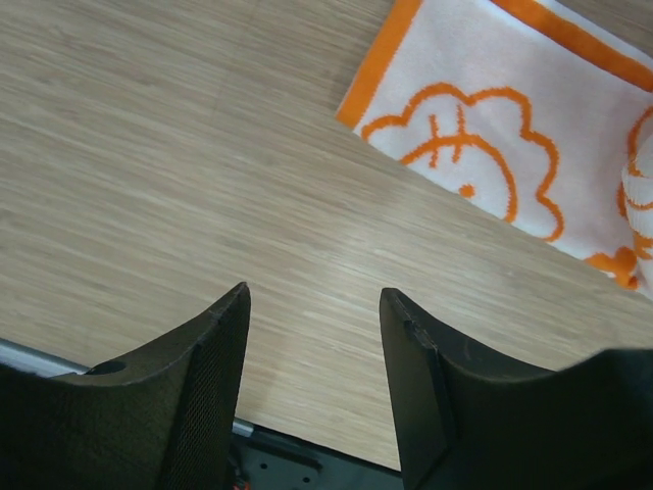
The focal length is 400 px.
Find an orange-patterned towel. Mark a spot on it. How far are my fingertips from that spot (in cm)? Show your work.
Where the fingertips would meet: at (318, 296), depth ≈ 14.9 cm
Orange-patterned towel: at (511, 101), depth ≈ 26.4 cm
Forward = object depth − fingertip depth = 26.4 − 14.9 = 11.5 cm
Right of the fingertips ≈ 12.6 cm
Down from the fingertips ≈ -11.5 cm
Straight-line distance = √(forward² + right² + down²) = √(11.5² + 12.6² + (-11.5)²) = 20.6 cm
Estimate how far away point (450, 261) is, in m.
0.301
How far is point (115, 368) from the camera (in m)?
0.073
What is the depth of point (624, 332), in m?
0.310
